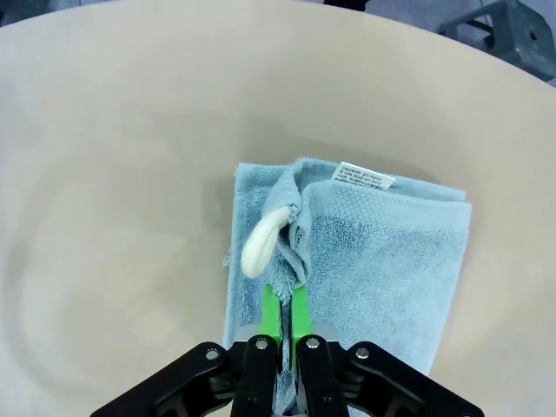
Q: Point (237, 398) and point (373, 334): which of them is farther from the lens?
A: point (373, 334)
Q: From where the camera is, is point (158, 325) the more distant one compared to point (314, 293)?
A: yes
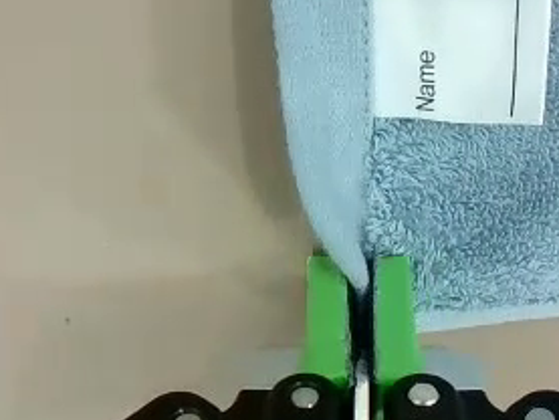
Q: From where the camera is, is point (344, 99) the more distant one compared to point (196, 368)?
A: no
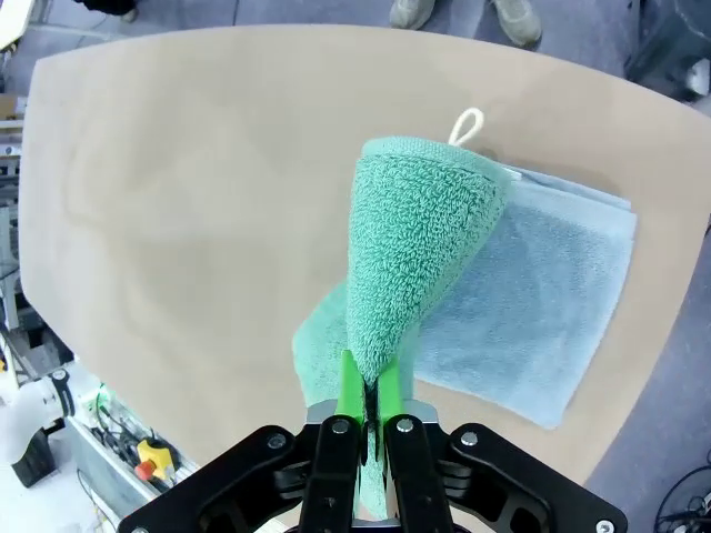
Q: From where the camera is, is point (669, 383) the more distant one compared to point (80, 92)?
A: yes
